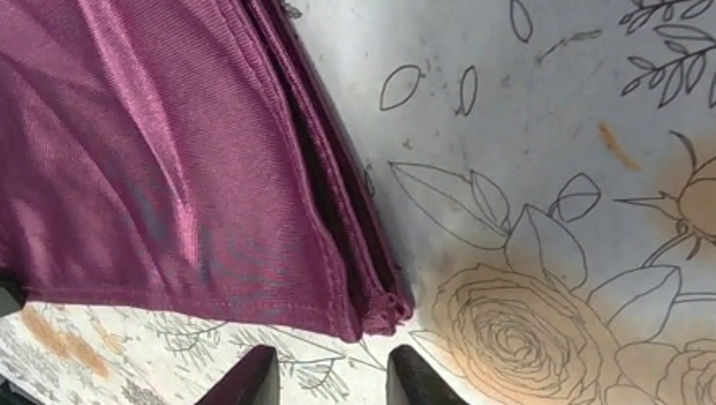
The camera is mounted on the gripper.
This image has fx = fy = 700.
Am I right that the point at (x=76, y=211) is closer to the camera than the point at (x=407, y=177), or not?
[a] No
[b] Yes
[a] No
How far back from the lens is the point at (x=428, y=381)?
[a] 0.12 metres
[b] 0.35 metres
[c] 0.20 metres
[a] 0.12 metres
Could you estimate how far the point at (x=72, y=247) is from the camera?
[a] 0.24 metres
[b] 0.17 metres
[a] 0.24 metres
